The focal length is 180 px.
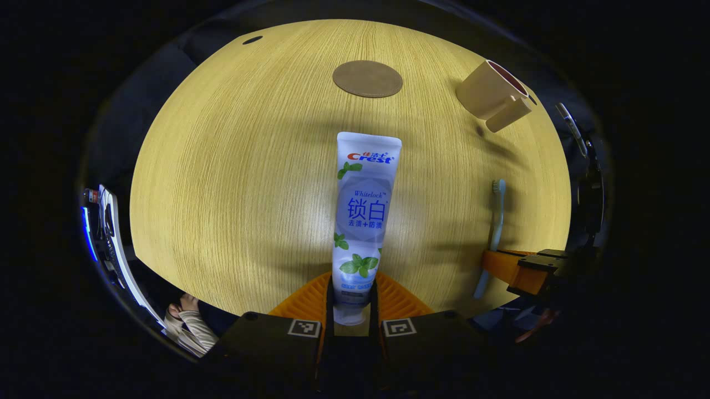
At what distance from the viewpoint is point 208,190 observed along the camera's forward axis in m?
0.162

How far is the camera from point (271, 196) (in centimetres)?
16.8

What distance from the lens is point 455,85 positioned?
0.641ft

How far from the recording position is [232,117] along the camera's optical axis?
0.166m

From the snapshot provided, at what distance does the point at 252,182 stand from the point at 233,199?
0.106 ft

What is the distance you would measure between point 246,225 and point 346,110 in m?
0.183

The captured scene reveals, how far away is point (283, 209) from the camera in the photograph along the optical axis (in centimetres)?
16.8

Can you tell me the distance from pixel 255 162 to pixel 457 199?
0.234m

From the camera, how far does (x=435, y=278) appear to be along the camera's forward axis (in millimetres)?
179

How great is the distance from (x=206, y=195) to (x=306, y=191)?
0.439ft

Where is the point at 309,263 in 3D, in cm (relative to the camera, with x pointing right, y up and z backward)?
(-4.5, -7.0, -16.7)

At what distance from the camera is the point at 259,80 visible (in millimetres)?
170

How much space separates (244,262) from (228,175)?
113mm

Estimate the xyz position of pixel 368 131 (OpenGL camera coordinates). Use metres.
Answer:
(0.016, 0.089, -0.178)

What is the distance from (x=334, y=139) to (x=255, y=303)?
0.783 ft

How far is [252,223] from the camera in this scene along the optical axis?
0.166 metres

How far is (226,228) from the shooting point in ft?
0.534

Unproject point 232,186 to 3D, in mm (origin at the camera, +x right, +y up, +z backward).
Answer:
(-136, 21, -164)
